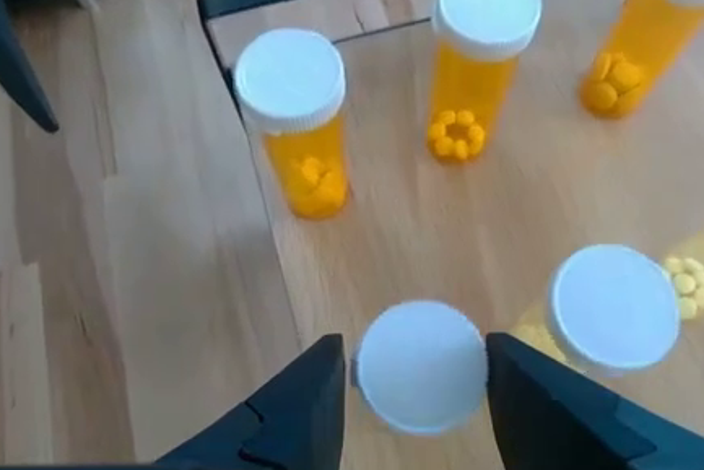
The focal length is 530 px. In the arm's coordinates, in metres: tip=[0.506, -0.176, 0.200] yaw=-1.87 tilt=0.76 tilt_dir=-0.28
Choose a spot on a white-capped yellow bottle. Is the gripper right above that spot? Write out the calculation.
White-capped yellow bottle: pixel (421, 366)
Where the gripper would land: (424, 354)
Gap right in the picture: about -0.001 m
Gap up in the picture: about -0.004 m
Picture right, in the arm's axes = (cos(yaw), sin(yaw)) = (cos(-1.87), sin(-1.87)) = (-0.295, -0.956)
Picture up, in the arm's axes = (-sin(yaw), cos(yaw)) = (0.956, -0.295)
Move = gap right * picture right + gap up * picture up = -0.001 * (-0.295, -0.956) + (-0.004) * (0.956, -0.295) = (-0.004, 0.002) m
Target = tip + move = (0.506, -0.176) + (-0.004, 0.002) = (0.502, -0.174) m
Length of the move = sqrt((-0.004)^2 + 0.002^2) = 0.004 m
Lined up (within 0.02 m)? 0.004 < 0.02, so yes
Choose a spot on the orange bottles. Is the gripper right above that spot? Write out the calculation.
Orange bottles: pixel (295, 139)
Where the gripper would land: (424, 354)
Gap right in the picture: about -0.030 m
Gap up in the picture: about 0.054 m
Picture right, in the arm's axes = (cos(yaw), sin(yaw)) = (cos(-1.87), sin(-1.87)) = (-0.295, -0.956)
Picture up, in the arm's axes = (-sin(yaw), cos(yaw)) = (0.956, -0.295)
Move = gap right * picture right + gap up * picture up = -0.030 * (-0.295, -0.956) + 0.054 * (0.956, -0.295) = (0.060, 0.013) m
Target = tip + move = (0.506, -0.176) + (0.060, 0.013) = (0.566, -0.163) m
Length of the move = sqrt(0.060^2 + 0.013^2) = 0.061 m
Lined up (within 0.02 m)? 0.061 >= 0.02, so no
